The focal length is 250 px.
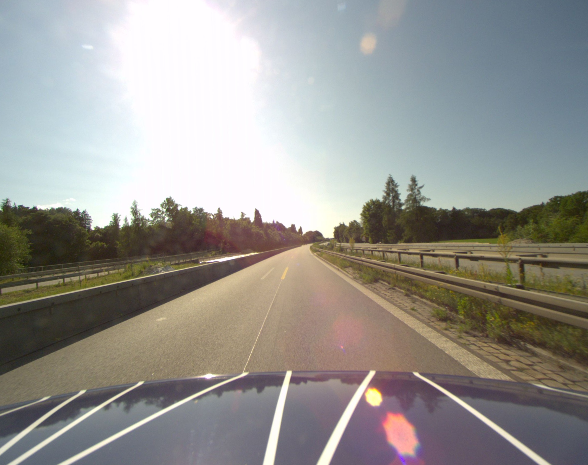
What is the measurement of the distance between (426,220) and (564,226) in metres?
24.0

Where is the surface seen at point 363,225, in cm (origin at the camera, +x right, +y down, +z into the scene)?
(2108, -195, 7604)

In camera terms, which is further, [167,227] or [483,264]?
[167,227]

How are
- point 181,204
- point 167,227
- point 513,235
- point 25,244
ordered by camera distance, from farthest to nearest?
point 181,204 > point 167,227 > point 25,244 > point 513,235

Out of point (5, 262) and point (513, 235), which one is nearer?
point (513, 235)

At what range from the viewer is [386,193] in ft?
172

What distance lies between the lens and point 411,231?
43448 millimetres

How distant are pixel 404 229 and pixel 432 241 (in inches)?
390

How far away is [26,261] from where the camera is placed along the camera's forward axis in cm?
2924

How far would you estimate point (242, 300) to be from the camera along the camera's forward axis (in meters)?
7.40

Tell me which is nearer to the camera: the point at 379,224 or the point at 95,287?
the point at 95,287

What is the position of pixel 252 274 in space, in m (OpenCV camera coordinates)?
(-2.43, 2.46, 14.33)

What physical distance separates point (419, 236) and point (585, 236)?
25951 mm

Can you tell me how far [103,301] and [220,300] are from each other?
10.1 feet

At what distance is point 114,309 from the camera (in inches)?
213

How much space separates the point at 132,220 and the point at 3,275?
2403cm

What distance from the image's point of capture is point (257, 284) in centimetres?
1052

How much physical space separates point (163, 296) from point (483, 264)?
29.9 ft

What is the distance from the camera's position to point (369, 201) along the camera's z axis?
64.5 m

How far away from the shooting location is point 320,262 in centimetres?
2105

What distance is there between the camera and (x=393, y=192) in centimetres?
5239

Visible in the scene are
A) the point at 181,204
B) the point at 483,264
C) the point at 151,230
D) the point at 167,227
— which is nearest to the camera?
the point at 483,264

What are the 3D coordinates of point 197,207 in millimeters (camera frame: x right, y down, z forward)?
(-29091, -7224, 74443)
